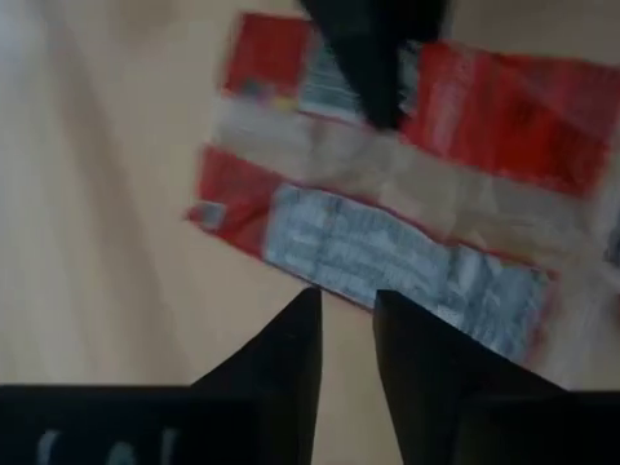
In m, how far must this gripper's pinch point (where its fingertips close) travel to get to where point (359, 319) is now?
0.07

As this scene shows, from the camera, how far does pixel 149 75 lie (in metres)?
0.25

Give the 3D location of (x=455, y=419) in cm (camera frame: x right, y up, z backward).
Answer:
(2.1, -2.7, -6.0)

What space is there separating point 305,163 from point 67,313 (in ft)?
0.52

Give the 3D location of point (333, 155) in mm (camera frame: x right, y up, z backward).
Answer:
(11, 34, -184)

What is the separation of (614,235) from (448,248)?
57mm

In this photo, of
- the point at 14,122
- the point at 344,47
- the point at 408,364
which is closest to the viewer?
the point at 408,364

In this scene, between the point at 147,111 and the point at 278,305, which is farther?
the point at 147,111

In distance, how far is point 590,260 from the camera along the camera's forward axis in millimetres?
147

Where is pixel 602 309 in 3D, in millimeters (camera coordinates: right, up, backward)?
(103, -27, -144)

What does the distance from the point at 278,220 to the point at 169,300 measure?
72 millimetres

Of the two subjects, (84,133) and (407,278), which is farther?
(84,133)

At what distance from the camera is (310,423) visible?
76 millimetres

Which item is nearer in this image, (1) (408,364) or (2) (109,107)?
(1) (408,364)

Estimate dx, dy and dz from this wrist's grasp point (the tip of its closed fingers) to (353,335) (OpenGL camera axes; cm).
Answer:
(0.6, -2.3, -6.7)

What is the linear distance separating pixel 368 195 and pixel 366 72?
0.06m

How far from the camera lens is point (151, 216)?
0.23m

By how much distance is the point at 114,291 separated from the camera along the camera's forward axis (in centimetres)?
22.4

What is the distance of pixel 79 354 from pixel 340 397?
0.476 ft

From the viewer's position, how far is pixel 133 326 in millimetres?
215

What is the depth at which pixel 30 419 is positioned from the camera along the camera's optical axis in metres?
0.03

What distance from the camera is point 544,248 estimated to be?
152 mm

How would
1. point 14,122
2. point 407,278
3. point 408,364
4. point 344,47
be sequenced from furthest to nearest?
point 14,122 > point 407,278 > point 344,47 > point 408,364

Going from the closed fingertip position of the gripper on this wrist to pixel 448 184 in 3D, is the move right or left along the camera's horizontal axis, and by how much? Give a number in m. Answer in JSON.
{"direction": "right", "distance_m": 0.043}

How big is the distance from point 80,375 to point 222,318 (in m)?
0.09

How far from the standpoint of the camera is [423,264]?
165mm

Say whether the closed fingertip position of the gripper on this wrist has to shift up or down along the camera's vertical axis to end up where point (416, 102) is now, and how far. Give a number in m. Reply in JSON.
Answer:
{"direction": "up", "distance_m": 0.064}
